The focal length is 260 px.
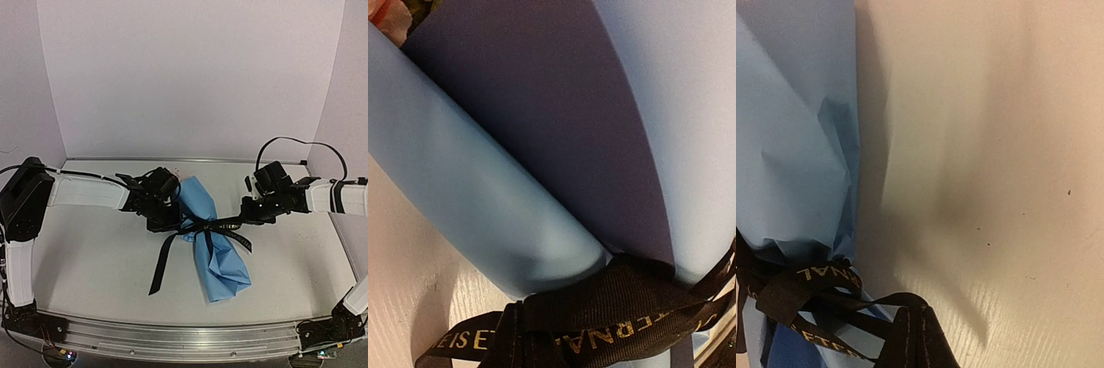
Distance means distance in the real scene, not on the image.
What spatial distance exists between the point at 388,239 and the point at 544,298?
85mm

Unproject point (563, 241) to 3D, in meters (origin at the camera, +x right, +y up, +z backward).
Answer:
(0.004, -0.017, -0.075)

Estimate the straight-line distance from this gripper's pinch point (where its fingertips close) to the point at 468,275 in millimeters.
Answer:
54

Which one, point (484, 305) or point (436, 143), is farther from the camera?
point (484, 305)

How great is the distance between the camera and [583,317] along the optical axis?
7.3cm

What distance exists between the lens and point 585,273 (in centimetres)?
8.2

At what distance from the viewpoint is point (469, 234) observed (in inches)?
2.77

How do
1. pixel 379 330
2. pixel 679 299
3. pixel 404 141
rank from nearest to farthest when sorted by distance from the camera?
pixel 404 141 < pixel 679 299 < pixel 379 330

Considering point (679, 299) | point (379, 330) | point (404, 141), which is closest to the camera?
point (404, 141)

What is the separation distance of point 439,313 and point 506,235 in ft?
0.315

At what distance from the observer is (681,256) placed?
0.256 feet

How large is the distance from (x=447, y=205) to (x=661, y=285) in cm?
7.4

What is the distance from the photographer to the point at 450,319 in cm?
13.0

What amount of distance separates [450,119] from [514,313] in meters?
0.065

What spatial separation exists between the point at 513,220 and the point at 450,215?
1.8cm

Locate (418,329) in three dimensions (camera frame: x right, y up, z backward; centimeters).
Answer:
(-7.4, -8.4, -12.0)

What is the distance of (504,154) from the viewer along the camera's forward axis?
6.6 cm

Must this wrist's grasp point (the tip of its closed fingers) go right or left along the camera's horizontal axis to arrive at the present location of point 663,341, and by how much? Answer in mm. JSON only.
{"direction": "right", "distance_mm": 51}

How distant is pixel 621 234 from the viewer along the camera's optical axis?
78 millimetres

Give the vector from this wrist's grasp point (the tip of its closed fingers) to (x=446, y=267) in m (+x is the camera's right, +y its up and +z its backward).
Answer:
(-0.047, 0.005, -0.033)

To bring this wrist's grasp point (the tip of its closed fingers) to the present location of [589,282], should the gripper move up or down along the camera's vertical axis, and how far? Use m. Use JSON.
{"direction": "up", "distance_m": 0.018}

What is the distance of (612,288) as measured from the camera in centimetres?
7.9

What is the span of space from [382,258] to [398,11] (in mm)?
113

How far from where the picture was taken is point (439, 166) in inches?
2.38

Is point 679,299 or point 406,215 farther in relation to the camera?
point 406,215

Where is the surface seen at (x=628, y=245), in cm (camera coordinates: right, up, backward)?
(2.5, -2.0, -8.1)

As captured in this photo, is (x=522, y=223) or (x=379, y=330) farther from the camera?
(x=379, y=330)
